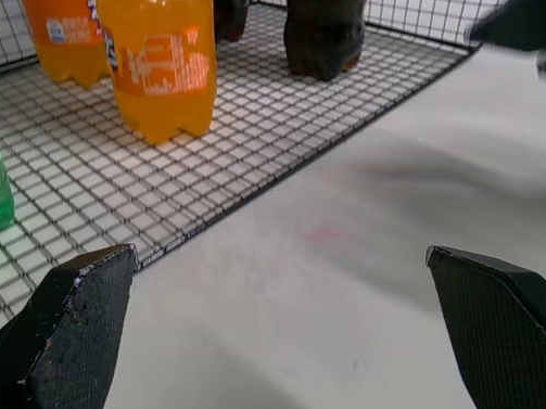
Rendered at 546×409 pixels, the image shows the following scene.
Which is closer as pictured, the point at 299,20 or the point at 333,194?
the point at 333,194

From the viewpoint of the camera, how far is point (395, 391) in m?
0.143

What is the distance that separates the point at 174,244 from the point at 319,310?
2.86 inches

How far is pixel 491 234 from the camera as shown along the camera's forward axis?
0.205 m

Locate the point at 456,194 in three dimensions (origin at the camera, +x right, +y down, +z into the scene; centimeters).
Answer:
(9.5, -0.5, 22.9)

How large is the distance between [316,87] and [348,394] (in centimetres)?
24.4

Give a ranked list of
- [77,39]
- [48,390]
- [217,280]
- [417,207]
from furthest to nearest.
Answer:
[77,39]
[417,207]
[217,280]
[48,390]

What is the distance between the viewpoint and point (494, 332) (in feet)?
0.256

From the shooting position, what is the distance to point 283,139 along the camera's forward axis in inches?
10.59

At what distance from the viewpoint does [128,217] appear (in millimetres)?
208

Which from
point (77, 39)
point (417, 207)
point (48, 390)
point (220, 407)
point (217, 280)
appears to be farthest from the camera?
point (77, 39)

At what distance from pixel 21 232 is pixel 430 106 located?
268mm

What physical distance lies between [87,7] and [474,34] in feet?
0.759

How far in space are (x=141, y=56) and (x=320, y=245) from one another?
0.134 meters

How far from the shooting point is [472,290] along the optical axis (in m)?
0.086

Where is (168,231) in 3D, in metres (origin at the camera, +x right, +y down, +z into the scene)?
(-0.050, 0.013, 0.201)

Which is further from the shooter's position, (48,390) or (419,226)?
(419,226)

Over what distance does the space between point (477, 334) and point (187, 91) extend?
19.9cm

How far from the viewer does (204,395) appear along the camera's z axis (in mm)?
138

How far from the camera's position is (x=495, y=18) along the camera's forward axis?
0.200 meters

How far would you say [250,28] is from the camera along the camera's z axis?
0.428 metres

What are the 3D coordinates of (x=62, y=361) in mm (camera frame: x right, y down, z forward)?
(-32, 24, 61)

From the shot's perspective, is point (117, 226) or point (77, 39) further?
point (77, 39)
